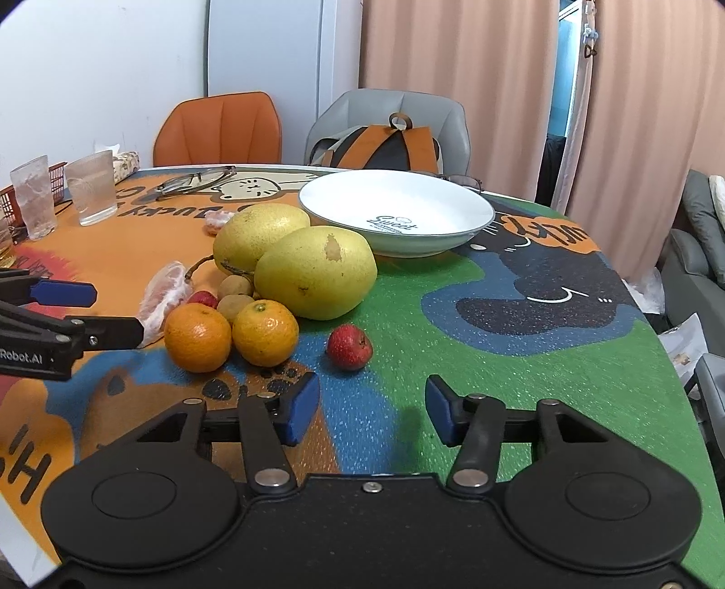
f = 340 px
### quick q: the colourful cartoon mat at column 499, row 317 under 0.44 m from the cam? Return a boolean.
true

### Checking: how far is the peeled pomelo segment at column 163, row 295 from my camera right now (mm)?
208 mm

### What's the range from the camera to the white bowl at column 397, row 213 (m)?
0.380 m

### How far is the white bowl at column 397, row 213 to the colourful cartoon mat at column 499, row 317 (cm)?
18.9 cm

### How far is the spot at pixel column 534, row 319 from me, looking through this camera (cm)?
24.4 cm

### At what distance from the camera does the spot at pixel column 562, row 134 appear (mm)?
1311 mm

